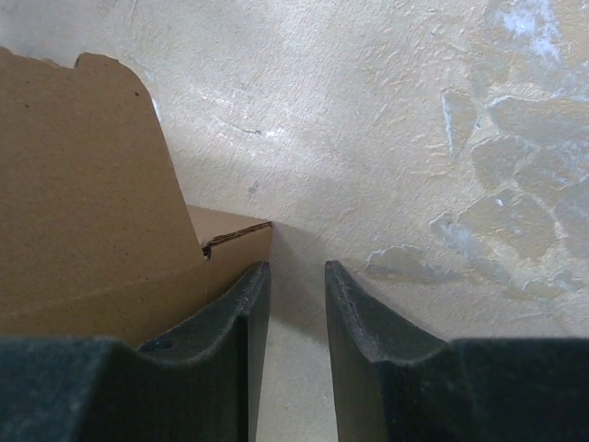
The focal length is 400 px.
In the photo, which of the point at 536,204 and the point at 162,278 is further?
the point at 536,204

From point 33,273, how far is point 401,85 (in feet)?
0.40

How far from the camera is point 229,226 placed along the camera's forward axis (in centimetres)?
14.3

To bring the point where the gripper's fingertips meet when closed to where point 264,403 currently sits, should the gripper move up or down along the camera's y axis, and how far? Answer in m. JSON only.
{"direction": "down", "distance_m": 0.060}

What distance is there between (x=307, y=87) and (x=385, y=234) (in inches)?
2.39

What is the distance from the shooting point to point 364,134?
0.14m

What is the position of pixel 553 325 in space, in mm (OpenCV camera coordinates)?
(88, 35, 133)

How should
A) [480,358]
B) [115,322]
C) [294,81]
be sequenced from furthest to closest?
[294,81] → [115,322] → [480,358]

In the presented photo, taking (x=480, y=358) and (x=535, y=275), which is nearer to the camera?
(x=480, y=358)

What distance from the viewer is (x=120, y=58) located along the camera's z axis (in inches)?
6.59

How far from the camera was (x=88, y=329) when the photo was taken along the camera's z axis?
8.7cm

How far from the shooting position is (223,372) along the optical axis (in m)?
0.06

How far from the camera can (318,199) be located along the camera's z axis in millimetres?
151

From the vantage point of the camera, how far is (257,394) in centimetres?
10.5

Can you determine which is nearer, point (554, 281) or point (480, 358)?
point (480, 358)

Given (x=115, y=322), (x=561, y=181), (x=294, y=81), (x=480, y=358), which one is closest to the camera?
(x=480, y=358)

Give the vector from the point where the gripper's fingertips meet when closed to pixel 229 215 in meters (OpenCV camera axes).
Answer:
(-0.026, -0.020, 0.009)

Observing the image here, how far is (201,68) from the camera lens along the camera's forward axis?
0.517 feet

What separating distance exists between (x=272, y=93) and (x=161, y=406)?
12.6cm

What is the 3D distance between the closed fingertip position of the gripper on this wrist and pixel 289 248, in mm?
10

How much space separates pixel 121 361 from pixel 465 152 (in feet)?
0.42

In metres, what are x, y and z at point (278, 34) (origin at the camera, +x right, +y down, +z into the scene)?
(-0.006, -0.068, 0.147)

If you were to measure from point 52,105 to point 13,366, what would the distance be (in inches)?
2.54

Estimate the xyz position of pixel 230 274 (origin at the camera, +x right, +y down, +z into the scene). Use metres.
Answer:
(-0.021, 0.018, 0.134)

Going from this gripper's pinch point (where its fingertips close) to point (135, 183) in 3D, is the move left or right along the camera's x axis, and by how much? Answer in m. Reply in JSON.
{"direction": "left", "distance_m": 0.039}

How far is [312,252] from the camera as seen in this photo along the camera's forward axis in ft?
0.51

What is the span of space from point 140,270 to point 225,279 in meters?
0.04
